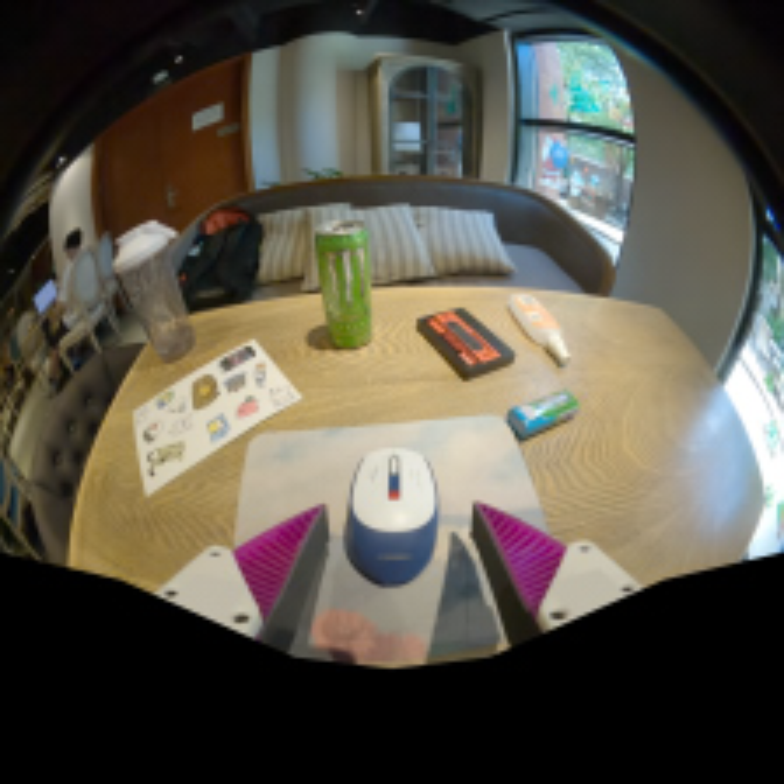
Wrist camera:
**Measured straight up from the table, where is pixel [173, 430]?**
Approx. 0.0 centimeters.

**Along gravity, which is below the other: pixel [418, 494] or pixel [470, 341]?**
Pixel [470, 341].

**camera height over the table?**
Approx. 23.6 centimeters.

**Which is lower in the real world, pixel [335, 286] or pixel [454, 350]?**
Pixel [454, 350].

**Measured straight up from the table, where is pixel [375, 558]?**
Approx. 2.9 centimeters.

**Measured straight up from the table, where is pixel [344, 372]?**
Approx. 0.0 centimeters.

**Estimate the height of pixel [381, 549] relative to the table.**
Approx. 3.5 centimeters.

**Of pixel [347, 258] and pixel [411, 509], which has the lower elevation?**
Pixel [411, 509].

